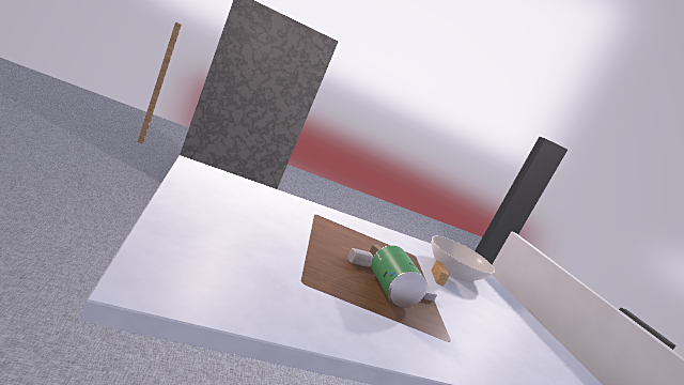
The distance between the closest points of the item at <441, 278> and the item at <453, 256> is 1.3 cm.
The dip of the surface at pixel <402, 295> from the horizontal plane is 90 deg.
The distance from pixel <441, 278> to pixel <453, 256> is 21.9 cm.
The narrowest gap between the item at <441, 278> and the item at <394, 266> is 13.6 cm.
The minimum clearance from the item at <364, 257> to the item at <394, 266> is 1.6 cm.
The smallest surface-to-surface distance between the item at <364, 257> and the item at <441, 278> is 16.8 cm.
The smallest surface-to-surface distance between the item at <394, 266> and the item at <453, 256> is 20.4 cm.
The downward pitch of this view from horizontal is 14 deg.
